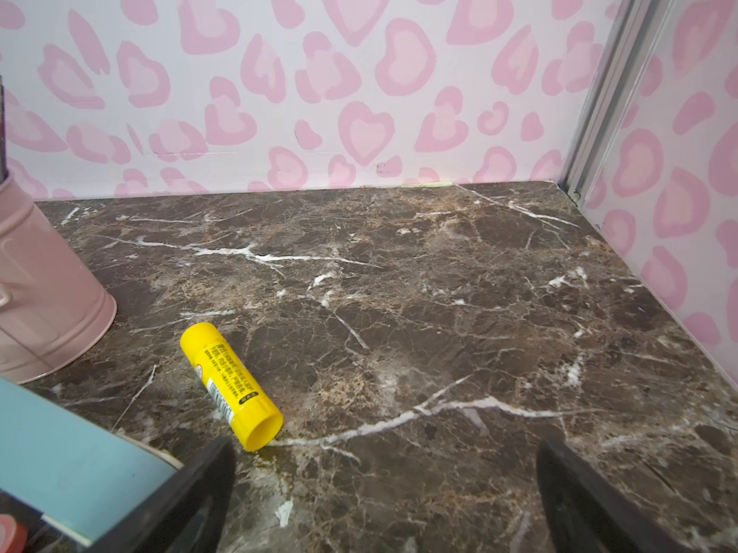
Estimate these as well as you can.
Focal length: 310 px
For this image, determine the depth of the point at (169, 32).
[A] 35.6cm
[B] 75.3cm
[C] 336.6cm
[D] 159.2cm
A
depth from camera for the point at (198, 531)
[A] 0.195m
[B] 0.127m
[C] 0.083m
C
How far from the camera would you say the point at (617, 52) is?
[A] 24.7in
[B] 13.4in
B
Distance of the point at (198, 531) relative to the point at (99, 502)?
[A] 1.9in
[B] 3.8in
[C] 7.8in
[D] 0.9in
B
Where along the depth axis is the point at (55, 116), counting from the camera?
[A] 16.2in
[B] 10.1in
A
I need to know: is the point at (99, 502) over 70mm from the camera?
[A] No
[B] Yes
B
